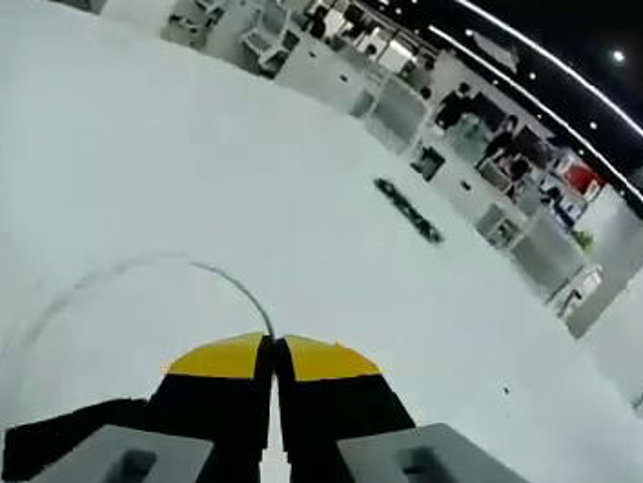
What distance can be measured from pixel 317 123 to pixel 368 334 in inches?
22.07

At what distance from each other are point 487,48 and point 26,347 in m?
5.180

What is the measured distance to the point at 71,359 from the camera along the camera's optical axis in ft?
0.464

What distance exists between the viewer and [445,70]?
14.070ft

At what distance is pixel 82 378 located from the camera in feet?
0.458

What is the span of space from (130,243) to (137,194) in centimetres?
5.2

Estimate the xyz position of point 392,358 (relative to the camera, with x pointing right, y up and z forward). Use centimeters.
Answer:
(6.1, -9.9, 31.2)

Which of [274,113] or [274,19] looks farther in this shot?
[274,19]

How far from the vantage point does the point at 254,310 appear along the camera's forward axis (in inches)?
9.88

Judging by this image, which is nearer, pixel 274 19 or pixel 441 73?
pixel 274 19

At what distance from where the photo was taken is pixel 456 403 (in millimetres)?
316

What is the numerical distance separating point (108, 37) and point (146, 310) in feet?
1.412

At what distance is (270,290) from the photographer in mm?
277

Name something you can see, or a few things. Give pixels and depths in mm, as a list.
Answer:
- dark strap (59, 438): 97 mm

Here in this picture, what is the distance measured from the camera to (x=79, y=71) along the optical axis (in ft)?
1.003

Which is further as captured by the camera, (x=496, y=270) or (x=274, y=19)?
(x=274, y=19)

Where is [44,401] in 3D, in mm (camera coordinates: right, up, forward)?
(-108, -73, 119)

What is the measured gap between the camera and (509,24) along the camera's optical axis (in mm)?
3771
